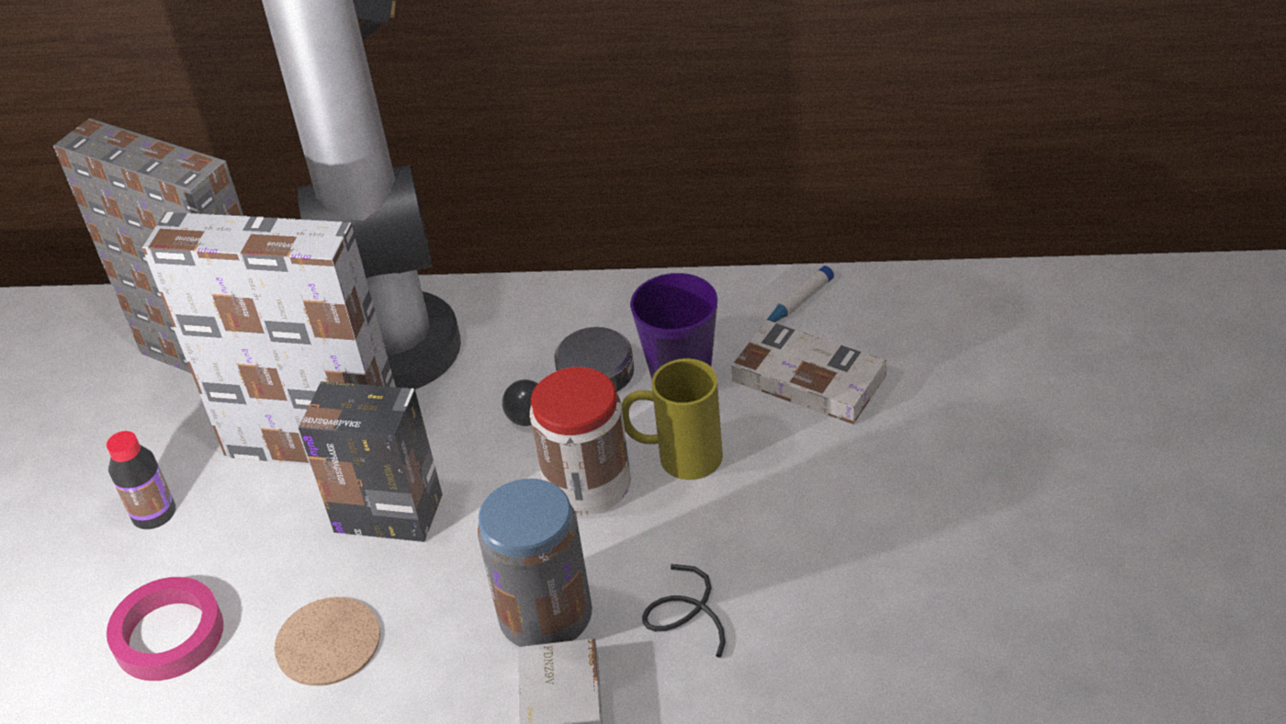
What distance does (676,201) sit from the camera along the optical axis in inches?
82.92

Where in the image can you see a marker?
[802,294]

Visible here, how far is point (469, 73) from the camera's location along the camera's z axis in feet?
6.505

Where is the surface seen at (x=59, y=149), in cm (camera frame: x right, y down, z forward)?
(-59.7, -21.8, 161.4)

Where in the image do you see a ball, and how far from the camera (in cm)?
(518, 401), 164.9 cm

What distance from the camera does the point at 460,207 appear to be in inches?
83.96

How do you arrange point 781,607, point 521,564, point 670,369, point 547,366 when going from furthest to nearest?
point 547,366
point 670,369
point 781,607
point 521,564

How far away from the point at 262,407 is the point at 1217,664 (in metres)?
0.951

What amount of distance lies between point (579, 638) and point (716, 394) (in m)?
0.272

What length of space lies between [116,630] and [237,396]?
262 millimetres

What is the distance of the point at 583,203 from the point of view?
211.7 cm

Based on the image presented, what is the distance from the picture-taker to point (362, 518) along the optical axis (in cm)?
157.0

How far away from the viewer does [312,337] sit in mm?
1527

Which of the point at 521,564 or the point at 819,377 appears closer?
the point at 521,564

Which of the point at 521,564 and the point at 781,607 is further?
the point at 781,607

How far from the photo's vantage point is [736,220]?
2.123 meters

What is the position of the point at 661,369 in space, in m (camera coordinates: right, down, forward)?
(0.019, 0.008, 1.571)

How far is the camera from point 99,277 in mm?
2257

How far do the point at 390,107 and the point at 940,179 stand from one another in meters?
0.717
